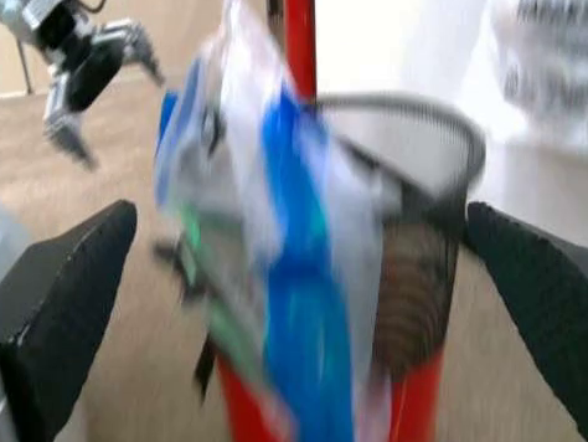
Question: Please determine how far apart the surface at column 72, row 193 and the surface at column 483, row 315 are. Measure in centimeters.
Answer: around 97.1 centimeters

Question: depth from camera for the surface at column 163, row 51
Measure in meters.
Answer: around 2.073 meters

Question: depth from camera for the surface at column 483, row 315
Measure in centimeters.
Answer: around 58.9 centimeters

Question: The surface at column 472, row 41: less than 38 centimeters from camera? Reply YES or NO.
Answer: NO

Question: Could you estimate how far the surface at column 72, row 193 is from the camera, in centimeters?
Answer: around 101.9 centimeters

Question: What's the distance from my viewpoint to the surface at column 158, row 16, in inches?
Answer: around 79.1 inches

